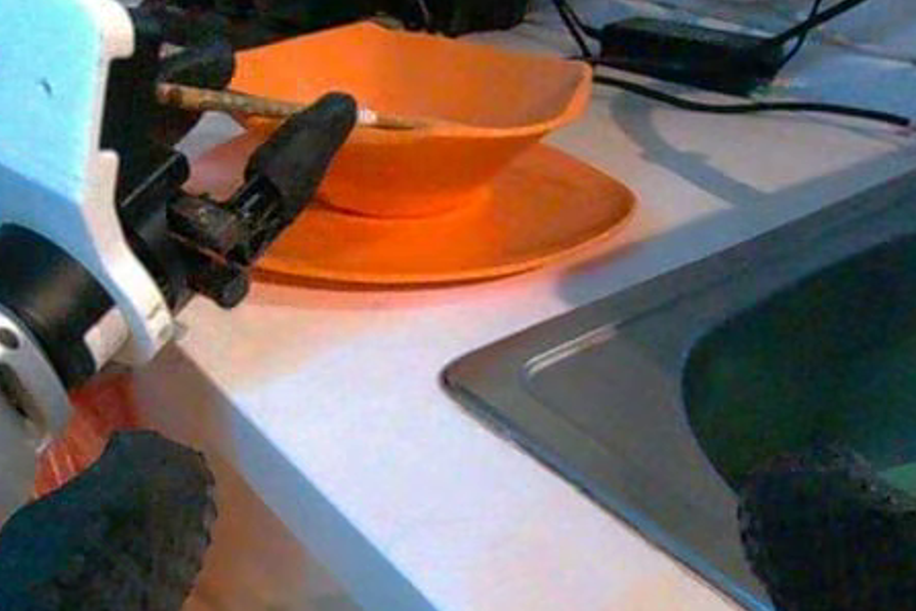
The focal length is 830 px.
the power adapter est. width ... 0.04 m
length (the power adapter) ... 0.14 m
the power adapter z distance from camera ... 0.60 m
